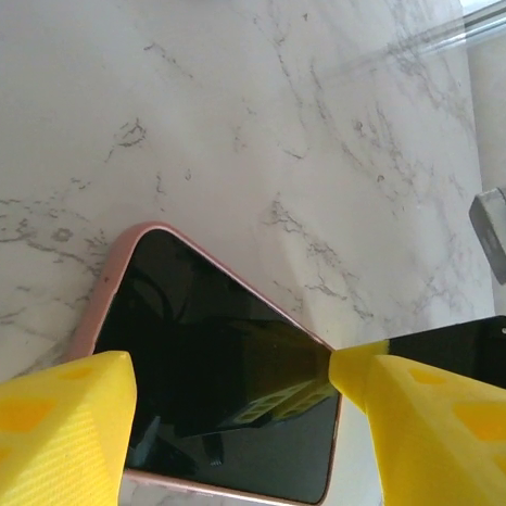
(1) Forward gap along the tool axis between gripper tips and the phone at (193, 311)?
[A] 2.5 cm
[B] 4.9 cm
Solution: [B]
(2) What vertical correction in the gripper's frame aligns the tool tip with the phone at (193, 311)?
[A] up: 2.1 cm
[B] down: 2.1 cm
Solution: [B]
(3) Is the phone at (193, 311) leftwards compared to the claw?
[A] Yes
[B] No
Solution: [A]
